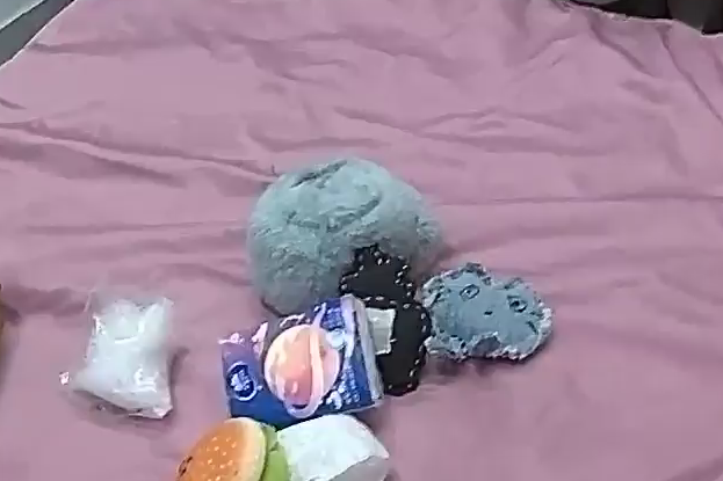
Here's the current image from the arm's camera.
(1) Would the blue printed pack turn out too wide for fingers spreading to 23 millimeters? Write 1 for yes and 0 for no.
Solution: 1
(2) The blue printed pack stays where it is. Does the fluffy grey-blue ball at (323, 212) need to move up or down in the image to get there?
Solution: down
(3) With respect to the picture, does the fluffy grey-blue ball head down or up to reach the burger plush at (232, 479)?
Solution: down
